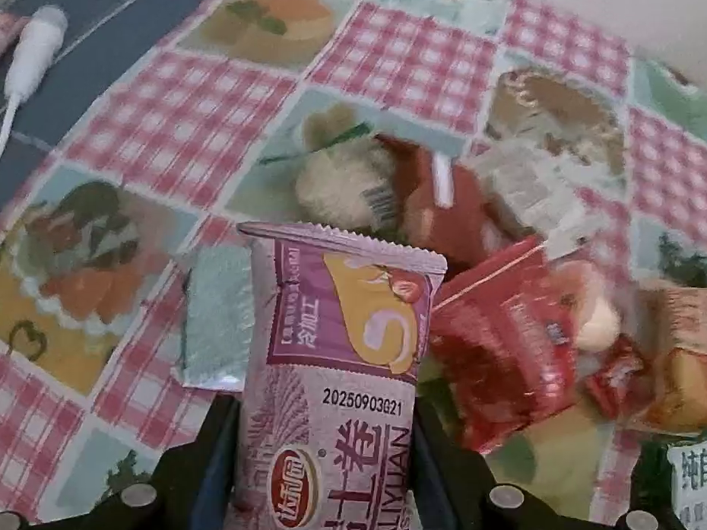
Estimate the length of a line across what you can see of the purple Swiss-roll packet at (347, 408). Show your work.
Physical size ≈ 4.0 cm
Opposite edges: (241, 401), (413, 413)
Size in the image = √((413 − 241)² + (413 − 401)²) = 172 px
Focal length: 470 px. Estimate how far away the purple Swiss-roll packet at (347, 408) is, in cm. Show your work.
Depth = focal length × physical size ÷ size in the image = 470 × 4.0 ÷ 172 = 10.9 cm
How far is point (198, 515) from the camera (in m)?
0.074
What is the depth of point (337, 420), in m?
0.099
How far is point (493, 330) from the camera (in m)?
0.176
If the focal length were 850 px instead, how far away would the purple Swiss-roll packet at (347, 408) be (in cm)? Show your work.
Depth = focal length × physical size ÷ size in the image = 850 × 4.0 ÷ 172 = 19.8 cm
